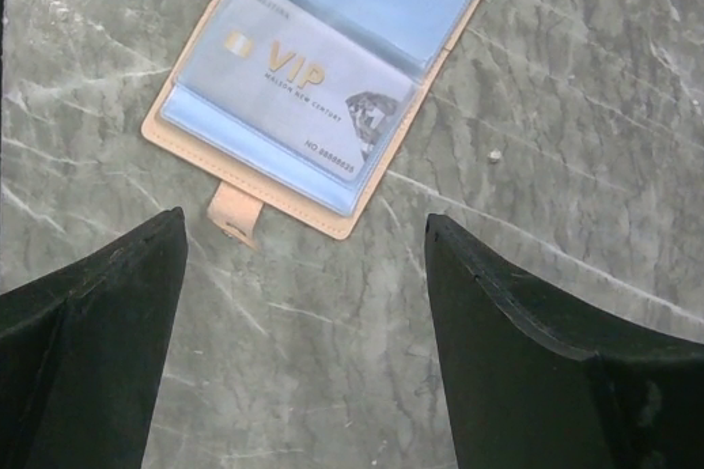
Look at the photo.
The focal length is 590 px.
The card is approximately 2.2 inches in width.
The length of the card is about 3.7 inches.
